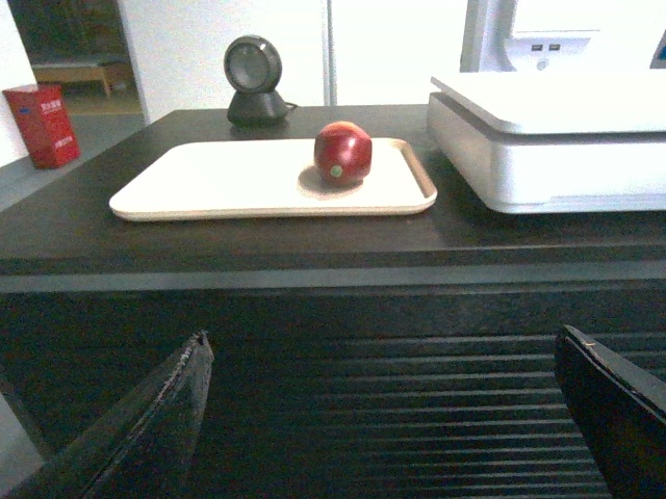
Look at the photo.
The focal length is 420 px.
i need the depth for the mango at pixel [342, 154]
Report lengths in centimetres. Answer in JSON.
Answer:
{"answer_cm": 39.9}
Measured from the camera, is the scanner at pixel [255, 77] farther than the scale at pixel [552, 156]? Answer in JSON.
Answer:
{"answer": true}
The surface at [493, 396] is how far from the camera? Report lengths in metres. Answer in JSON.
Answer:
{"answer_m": 0.384}
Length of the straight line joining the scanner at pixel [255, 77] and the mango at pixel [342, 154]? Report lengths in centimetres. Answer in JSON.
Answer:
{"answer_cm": 37.0}
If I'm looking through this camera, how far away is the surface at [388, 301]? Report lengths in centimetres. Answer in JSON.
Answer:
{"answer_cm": 33.7}
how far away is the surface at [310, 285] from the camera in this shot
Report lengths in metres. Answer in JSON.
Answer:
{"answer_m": 0.335}
